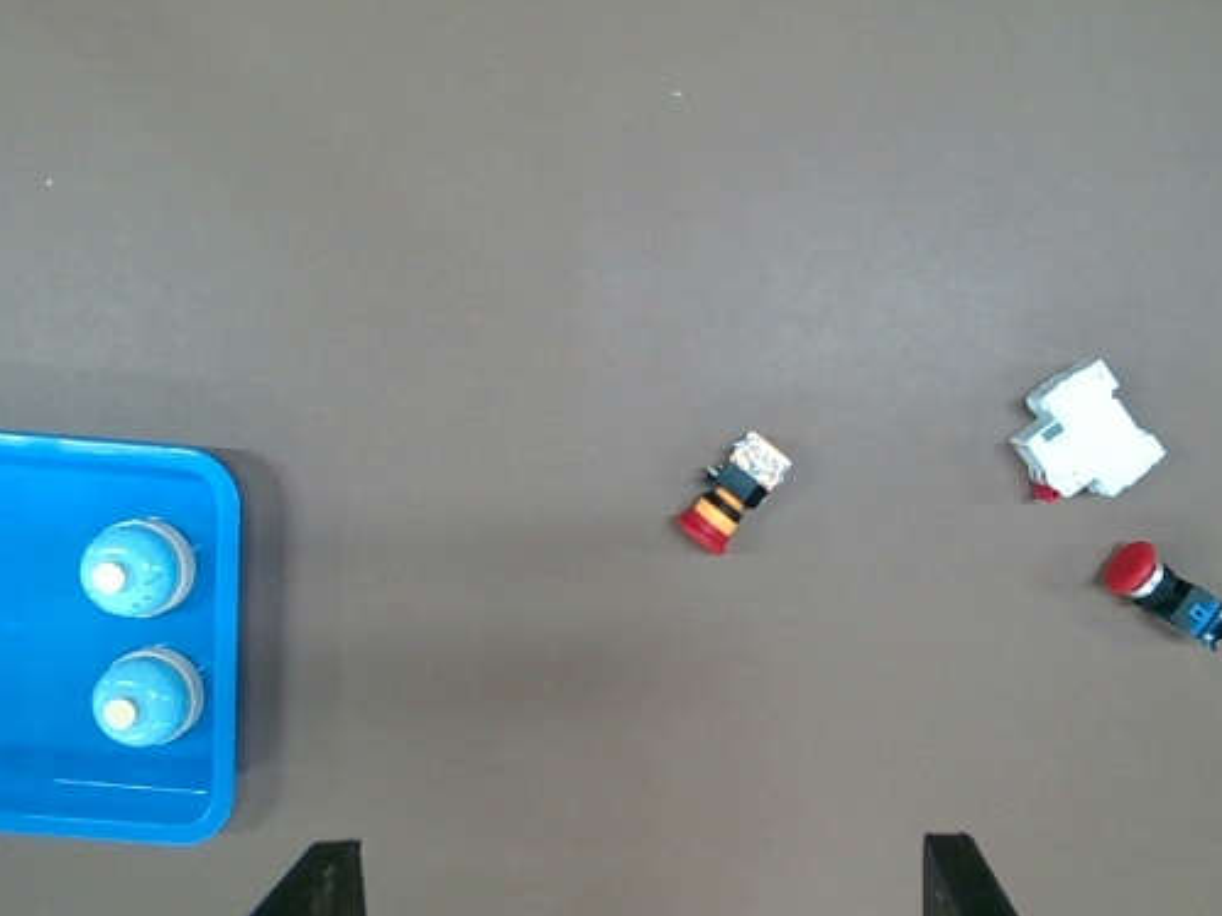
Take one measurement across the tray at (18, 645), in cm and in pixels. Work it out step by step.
Physical span ≈ 26.1 cm
Opposite edges: (72, 834), (80, 440)
Apparent span = √((80 - 72)² + (834 - 440)²) = 394 px
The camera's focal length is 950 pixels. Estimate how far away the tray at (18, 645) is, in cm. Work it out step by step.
Depth = focal length × physical span / apparent span = 950 × 26.1 / 394 = 62.9 cm
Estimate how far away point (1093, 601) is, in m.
0.626
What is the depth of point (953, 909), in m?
0.128
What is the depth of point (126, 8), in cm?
58.8
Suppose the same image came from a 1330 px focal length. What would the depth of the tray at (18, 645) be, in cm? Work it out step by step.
Depth = focal length × physical span / apparent span = 1330 × 26.1 / 394 = 88.1 cm
